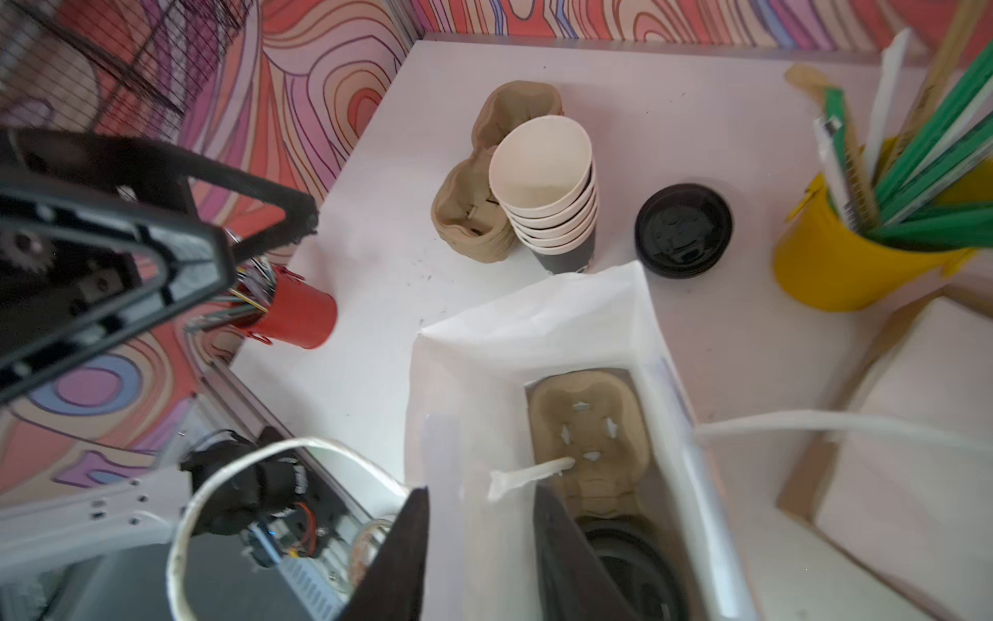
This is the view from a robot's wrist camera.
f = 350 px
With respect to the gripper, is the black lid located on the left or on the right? right
